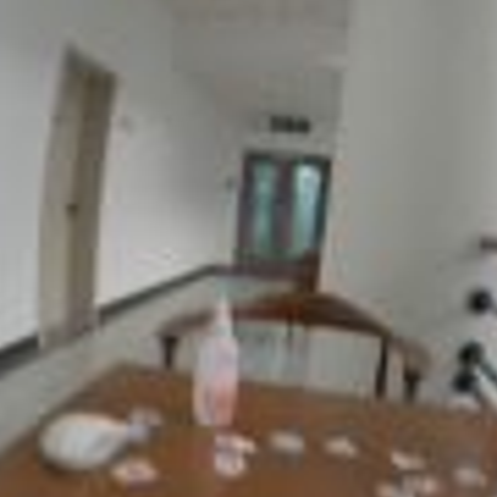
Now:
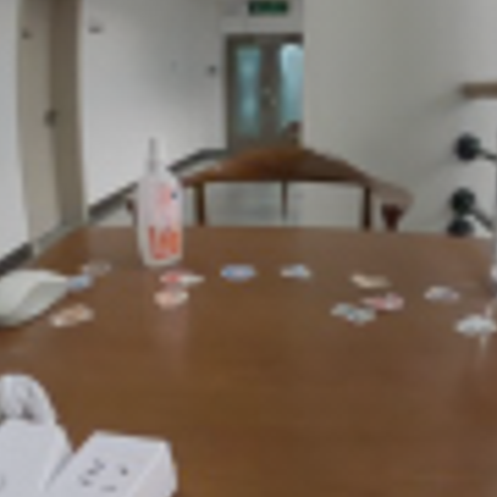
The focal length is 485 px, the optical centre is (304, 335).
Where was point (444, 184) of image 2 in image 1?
[456, 337]
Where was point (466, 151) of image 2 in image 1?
[478, 305]
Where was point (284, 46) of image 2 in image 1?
[300, 168]
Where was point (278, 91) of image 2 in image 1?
[290, 213]
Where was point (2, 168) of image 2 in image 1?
[21, 254]
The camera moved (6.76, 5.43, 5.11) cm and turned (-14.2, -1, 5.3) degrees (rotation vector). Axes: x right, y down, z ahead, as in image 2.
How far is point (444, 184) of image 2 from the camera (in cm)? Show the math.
Match in image 1: (456, 337)
Lens distortion: too large to triangulate
Estimated depth: about 149.4 cm
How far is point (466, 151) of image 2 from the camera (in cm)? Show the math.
Match in image 1: (478, 305)
Lens distortion: too large to triangulate
Estimated depth: about 141.4 cm
